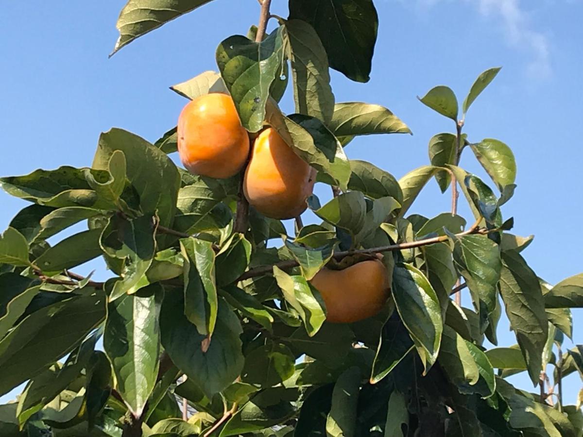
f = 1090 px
Please work out how wide the persimmon with brown calyx near (277,177) is. I need it in centimetres. No need to be exact.
Answer:
around 6 centimeters
What would the green leaf near (524,309) measure tip to tip? I need it in centimetres. No need to be exact.
Answer:
around 13 centimeters
Tell me the distance from the viewpoint to the persimmon with brown calyx near (277,177). I need it in centimetres. No need to be exact.
Answer:
around 94 centimeters
Please compute the straight-line distance between the persimmon with brown calyx near (277,177) and the tree branch near (366,252). I need it in centimetres. No need to be exact.
Answer:
around 10 centimeters
